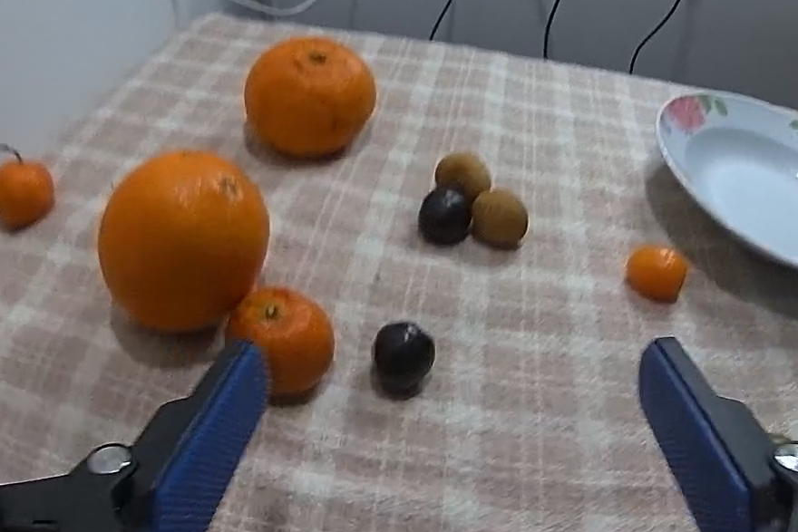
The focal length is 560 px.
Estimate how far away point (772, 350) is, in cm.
22.5
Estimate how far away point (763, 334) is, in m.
0.23
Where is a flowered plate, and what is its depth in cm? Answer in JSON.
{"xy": [777, 188], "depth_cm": 32.3}
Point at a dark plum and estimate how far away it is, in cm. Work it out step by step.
Pixel: (403, 358)
Opposite edges: (372, 345), (428, 373)
Size in pixels = sqrt((428 - 372)**2 + (373 - 345)**2) = 63 px
Actual size ~ 2.2 cm
Depth = focal length * actual size / size in pixels = 560 * 2.2 / 63 = 19.6 cm
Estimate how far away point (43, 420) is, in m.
0.15
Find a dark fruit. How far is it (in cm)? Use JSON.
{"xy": [445, 215], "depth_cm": 25.6}
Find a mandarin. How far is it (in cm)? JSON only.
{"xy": [284, 340], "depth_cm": 17.4}
